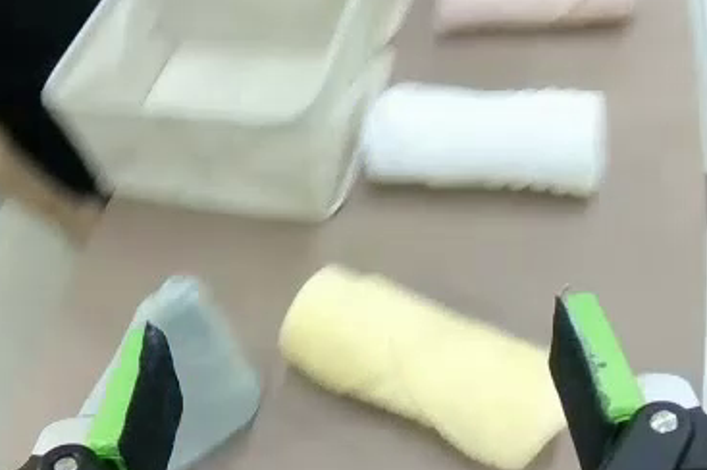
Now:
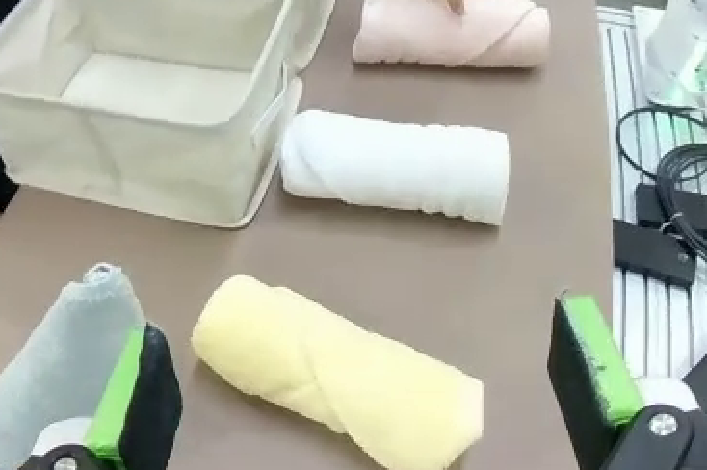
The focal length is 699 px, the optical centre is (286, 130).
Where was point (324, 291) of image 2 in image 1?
[415, 276]
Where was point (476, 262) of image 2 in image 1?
[570, 236]
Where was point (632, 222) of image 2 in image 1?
out of view
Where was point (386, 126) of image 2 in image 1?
[469, 101]
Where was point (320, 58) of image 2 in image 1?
[405, 29]
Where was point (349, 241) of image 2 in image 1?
[440, 222]
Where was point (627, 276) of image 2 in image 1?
out of view
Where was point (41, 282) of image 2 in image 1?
[139, 283]
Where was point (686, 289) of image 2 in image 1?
out of view
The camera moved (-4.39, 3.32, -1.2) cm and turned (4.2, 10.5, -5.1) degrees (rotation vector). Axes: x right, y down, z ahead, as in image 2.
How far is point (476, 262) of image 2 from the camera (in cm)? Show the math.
Same point in image 1: (570, 236)
Lens distortion: too large to triangulate
Depth ≈ 61.9 cm
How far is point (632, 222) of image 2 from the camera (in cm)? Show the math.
Same point in image 1: out of view, so can't triangulate
Depth ≈ 79.6 cm
